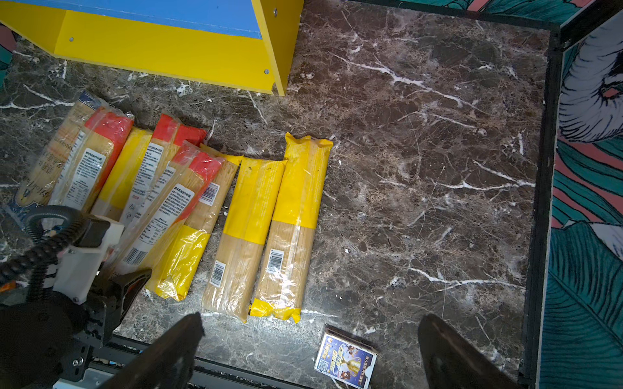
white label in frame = Yes
